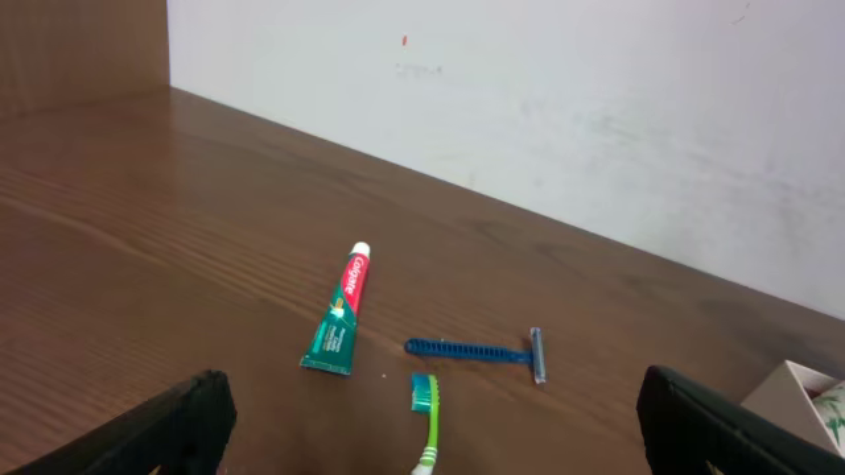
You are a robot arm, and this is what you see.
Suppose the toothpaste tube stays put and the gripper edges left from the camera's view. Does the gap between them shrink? yes
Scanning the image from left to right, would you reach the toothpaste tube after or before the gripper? before
